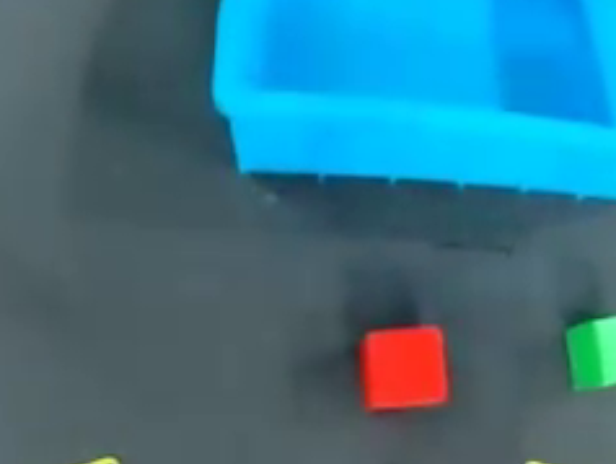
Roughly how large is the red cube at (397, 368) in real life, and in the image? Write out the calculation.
Physical size: about 3.2 cm
Endpoints: (364, 371), (444, 365)
Size in the image = sqrt((444 - 364)^2 + (371 - 365)^2) = 80 px
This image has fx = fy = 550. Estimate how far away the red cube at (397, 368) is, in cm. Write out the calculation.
Depth = focal length * physical size / size in the image = 550 * 3.2 / 80 = 22.0 cm
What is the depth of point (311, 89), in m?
0.273
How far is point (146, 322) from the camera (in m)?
0.237
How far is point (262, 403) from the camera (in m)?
0.232
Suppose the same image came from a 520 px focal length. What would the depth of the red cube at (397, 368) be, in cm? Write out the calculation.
Depth = focal length * physical size / size in the image = 520 * 3.2 / 80 = 20.8 cm
